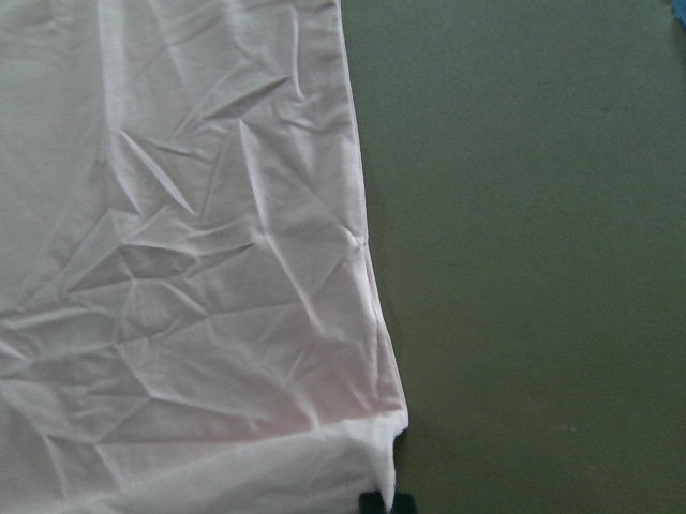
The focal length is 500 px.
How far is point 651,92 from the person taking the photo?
0.647ft

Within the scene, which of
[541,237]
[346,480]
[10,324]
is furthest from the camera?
[10,324]

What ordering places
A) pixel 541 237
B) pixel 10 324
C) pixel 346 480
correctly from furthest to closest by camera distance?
pixel 10 324 → pixel 541 237 → pixel 346 480

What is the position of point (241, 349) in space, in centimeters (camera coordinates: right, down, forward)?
(-4.2, 3.8, 20.2)

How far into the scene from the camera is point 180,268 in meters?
0.210

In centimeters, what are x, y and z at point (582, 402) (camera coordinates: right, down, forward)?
(8.9, 5.5, 18.5)

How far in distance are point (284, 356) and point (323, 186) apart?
2.81 inches

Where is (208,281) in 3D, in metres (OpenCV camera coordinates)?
(-0.057, 0.011, 0.208)

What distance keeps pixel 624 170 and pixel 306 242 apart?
0.424 feet

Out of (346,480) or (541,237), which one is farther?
(541,237)

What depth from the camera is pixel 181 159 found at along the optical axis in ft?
0.712

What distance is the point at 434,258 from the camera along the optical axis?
19.9 cm

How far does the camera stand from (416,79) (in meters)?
0.210

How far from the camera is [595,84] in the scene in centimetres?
20.0

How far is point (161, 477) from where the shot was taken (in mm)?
195

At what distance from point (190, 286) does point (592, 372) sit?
16.2 centimetres

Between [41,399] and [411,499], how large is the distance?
158 millimetres

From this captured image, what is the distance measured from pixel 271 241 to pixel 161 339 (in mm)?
62

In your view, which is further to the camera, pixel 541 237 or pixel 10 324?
pixel 10 324

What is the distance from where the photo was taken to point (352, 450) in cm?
17.3

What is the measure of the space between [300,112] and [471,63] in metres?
0.075

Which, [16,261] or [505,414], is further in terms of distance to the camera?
[16,261]

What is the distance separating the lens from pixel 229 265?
0.208 metres
